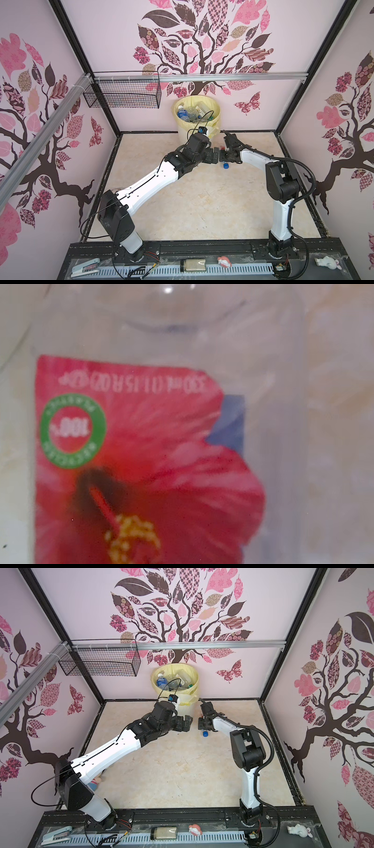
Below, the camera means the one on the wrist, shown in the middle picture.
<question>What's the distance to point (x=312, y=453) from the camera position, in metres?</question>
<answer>0.144 m</answer>
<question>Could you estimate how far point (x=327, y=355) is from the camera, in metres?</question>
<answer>0.148 m</answer>
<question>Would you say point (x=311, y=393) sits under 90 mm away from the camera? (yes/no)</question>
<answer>no</answer>
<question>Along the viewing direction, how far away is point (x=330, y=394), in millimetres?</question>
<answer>146 mm</answer>
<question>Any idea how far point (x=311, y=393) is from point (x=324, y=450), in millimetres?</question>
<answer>22 mm</answer>
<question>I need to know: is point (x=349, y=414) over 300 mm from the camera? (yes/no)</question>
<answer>no</answer>
